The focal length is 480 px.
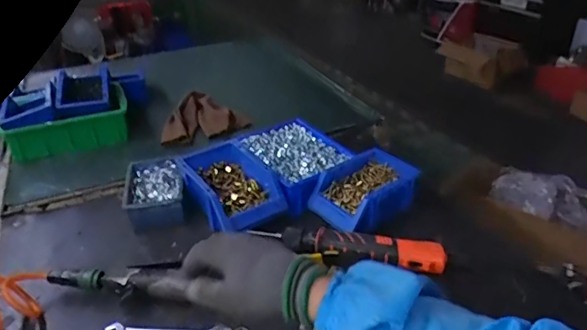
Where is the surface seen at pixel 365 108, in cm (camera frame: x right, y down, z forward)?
(16.6, -13.1, 110.6)

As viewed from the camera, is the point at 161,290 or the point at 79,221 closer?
the point at 161,290

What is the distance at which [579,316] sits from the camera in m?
1.163

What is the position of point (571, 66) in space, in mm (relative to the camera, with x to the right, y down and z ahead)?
(1357, -478, 2345)

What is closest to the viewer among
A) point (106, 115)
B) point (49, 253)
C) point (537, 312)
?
point (49, 253)

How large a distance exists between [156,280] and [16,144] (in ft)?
1.708

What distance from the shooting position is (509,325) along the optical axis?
373mm

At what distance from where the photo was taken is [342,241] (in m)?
0.680

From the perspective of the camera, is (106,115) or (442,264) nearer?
(442,264)

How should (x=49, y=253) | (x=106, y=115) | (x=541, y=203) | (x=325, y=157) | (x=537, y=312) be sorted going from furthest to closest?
1. (x=541, y=203)
2. (x=537, y=312)
3. (x=106, y=115)
4. (x=325, y=157)
5. (x=49, y=253)

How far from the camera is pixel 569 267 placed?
3.796 feet

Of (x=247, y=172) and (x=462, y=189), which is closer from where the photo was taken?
(x=247, y=172)

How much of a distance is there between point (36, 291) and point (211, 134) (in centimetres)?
46.2

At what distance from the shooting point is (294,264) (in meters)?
0.419

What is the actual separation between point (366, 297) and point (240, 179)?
0.471 m

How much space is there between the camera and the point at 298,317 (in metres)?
0.418

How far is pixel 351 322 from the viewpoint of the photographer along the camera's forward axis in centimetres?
38.1

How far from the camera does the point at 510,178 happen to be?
5.331ft

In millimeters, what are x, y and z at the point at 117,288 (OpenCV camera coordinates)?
(-233, 163, 634)

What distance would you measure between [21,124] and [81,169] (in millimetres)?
152

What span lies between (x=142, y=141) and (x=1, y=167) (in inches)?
11.01

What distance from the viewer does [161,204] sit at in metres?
0.762

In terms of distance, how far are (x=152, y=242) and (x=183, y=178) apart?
119mm
